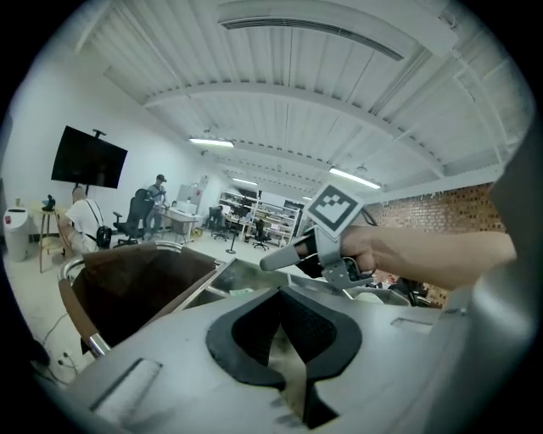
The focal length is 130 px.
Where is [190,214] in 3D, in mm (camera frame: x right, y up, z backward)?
(-2130, 82, -2973)

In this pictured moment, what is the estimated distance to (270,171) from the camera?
3910mm

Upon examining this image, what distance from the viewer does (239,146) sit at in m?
2.909

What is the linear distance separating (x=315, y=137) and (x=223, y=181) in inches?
136.44

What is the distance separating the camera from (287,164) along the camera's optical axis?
333.3 centimetres

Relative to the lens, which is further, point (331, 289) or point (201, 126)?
point (201, 126)

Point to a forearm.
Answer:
(440,255)

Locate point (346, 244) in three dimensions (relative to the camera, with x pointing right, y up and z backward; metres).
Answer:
(0.101, -0.038, -0.160)

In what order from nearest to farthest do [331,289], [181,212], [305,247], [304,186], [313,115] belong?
[305,247]
[331,289]
[313,115]
[181,212]
[304,186]

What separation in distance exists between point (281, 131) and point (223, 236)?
356.3cm

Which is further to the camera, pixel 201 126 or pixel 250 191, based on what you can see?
pixel 250 191

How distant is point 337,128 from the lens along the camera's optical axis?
5.336ft

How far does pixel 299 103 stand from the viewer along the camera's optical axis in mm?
1255

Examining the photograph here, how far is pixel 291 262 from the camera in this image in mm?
203

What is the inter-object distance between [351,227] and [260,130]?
275.9 centimetres

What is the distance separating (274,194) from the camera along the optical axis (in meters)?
4.101

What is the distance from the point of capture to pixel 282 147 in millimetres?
2684

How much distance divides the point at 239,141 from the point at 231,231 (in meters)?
2.910
